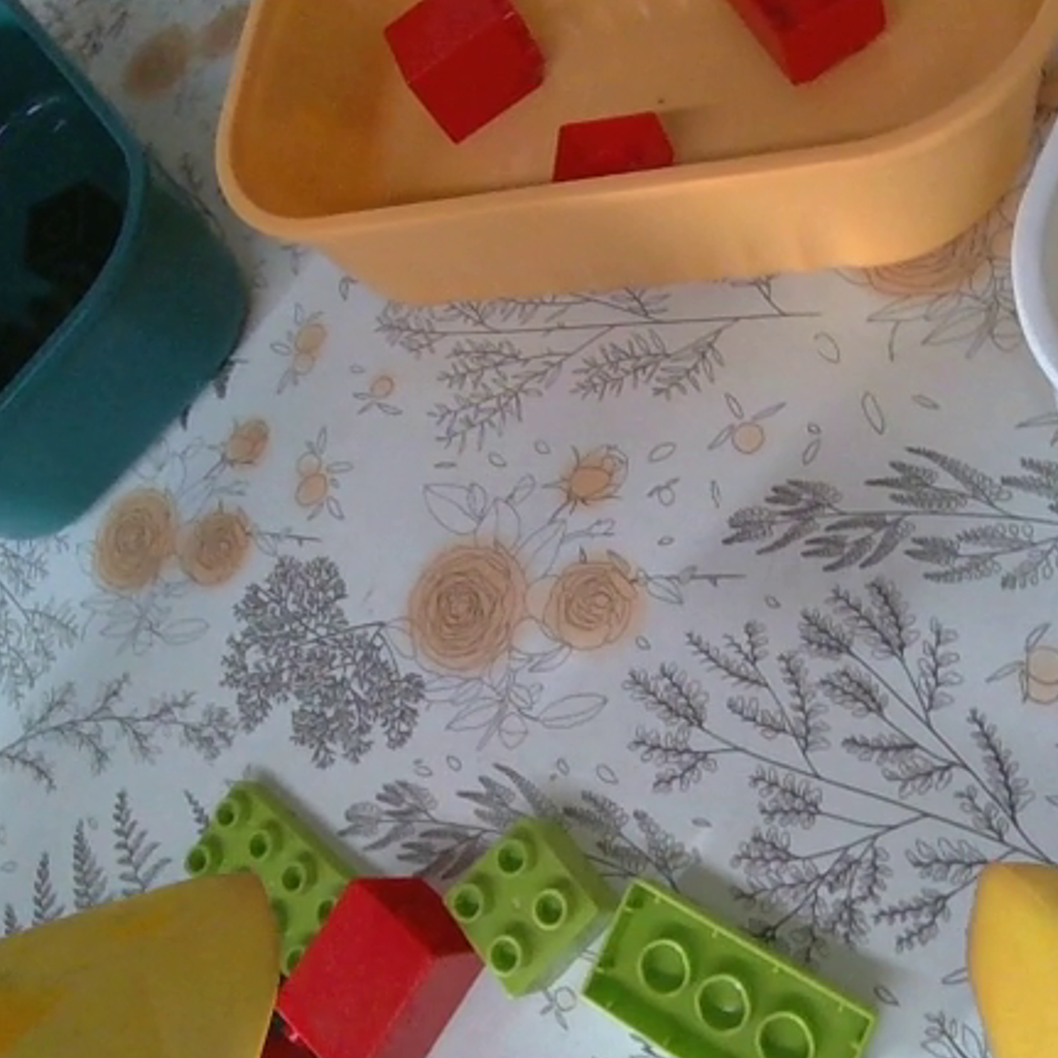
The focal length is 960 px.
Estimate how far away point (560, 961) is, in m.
0.24
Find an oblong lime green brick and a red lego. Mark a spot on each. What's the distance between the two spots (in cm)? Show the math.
Oblong lime green brick: pixel (727, 1007), depth ≈ 22.3 cm
Red lego: pixel (465, 50), depth ≈ 31.6 cm
Gap across the image ≈ 28.4 cm
Depth gap = 31.6 − 22.3 = 9.3 cm
Total distance = √(gap across the image² + depth gap²) = √(28.4² + 9.3²) = 29.9 cm
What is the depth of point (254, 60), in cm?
30.5
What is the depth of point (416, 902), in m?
0.25
